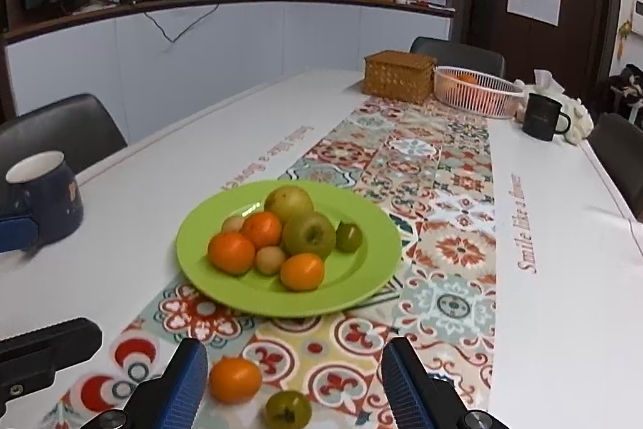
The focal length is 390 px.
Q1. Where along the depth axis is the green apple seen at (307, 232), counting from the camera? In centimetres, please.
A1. 33.9

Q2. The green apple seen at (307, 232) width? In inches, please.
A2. 1.8

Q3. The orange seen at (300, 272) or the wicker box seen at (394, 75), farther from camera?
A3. wicker box

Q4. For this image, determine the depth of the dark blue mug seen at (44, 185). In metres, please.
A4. 0.352

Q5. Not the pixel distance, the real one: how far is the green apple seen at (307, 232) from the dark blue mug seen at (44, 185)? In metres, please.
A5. 0.289

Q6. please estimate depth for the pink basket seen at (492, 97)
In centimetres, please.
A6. 79.7

